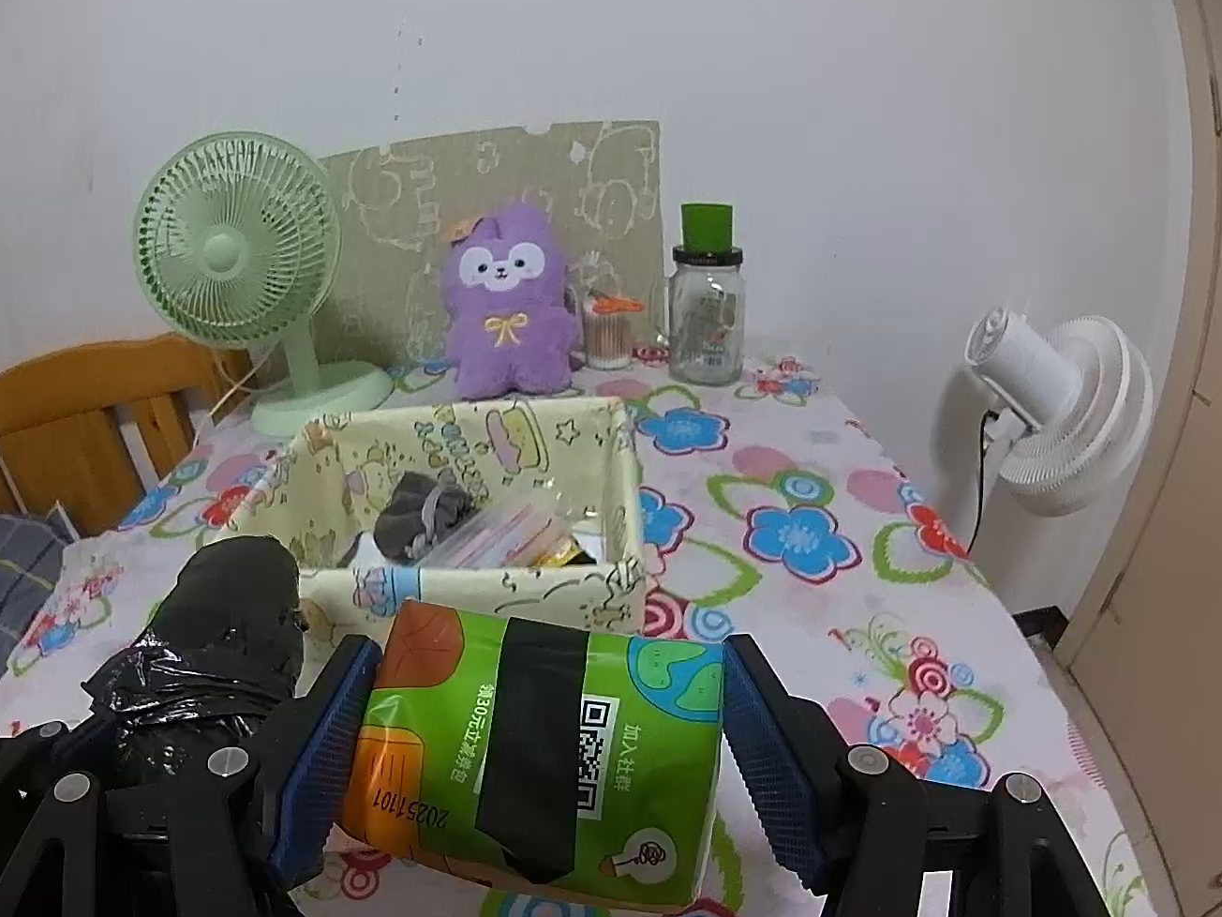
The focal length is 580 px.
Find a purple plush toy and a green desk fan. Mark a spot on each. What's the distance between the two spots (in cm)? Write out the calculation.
Purple plush toy: pixel (513, 333), depth: about 56.4 cm
Green desk fan: pixel (236, 222), depth: about 41.4 cm
Gap across the image: about 25.1 cm
Depth gap = 56.4 - 41.4 = 15.0 cm
Straight-line distance = sqrt(gap across the image^2 + depth gap^2) = sqrt(25.1^2 + 15.0^2) = 29.2 cm
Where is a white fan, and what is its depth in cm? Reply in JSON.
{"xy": [1038, 459], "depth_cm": 53.3}
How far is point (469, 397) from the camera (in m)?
0.592
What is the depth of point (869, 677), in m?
0.258
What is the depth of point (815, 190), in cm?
58.5
